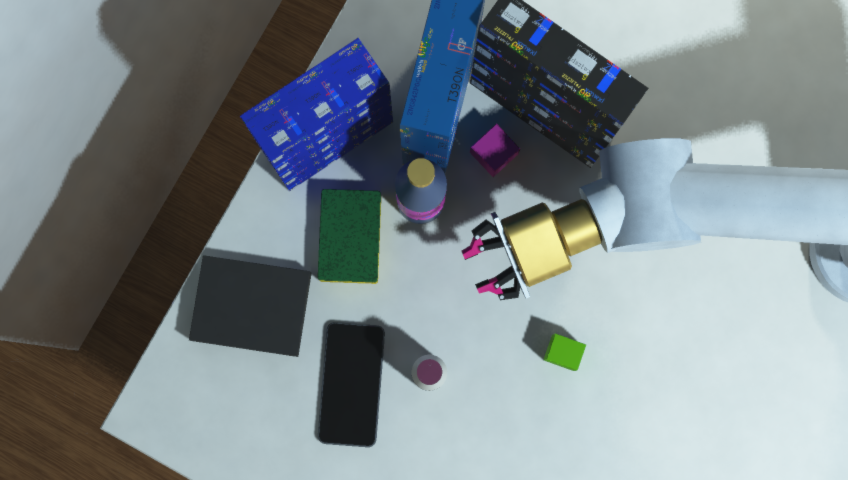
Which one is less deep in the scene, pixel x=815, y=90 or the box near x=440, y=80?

The box near x=440, y=80.

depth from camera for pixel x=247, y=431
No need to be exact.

179 cm.

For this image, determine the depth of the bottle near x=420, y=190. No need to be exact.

163 cm.

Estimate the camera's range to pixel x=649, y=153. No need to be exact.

161 cm.

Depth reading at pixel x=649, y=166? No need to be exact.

161 cm.

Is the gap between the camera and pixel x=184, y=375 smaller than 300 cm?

Yes.

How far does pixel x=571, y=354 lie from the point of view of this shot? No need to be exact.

175 cm.

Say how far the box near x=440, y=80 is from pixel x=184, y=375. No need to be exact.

52 cm.

